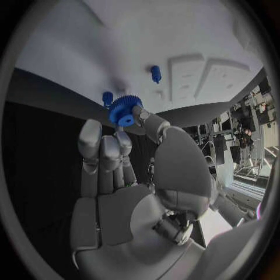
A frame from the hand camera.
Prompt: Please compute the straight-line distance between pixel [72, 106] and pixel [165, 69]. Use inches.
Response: 8.6 inches

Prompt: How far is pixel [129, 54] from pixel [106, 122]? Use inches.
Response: 10.8 inches

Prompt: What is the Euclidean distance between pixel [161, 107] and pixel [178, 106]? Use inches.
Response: 2.1 inches

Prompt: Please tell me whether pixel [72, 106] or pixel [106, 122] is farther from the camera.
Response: Pixel [106, 122]

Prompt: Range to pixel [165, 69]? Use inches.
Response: 3.9 inches

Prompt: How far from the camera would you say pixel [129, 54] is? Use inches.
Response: 2.9 inches

